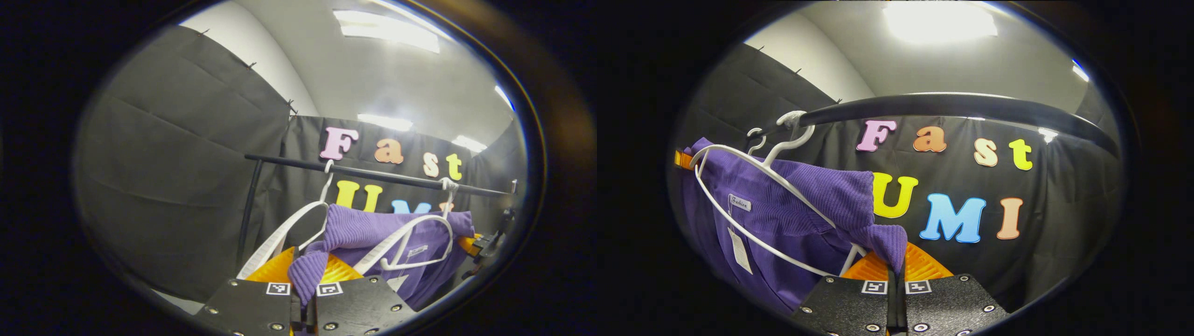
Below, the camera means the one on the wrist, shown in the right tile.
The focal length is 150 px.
Which is the more faraway one, pixel (963, 90) or pixel (828, 155)? pixel (963, 90)
How much more distant from the viewpoint is pixel (854, 76) than pixel (824, 129)? [metres] Just the number. 0.58
Which of pixel (978, 89) and pixel (934, 61) is at the greater distance from the camera? pixel (978, 89)
What's the as-the-crow-flies distance from pixel (963, 90) to pixel (934, 61)? [metres] Just the number. 0.81
How far is pixel (862, 158) from where the picture was taken? [metres] Just the number. 1.11
how far apart pixel (854, 76) and pixel (862, 158)
[metres] Just the number. 1.83
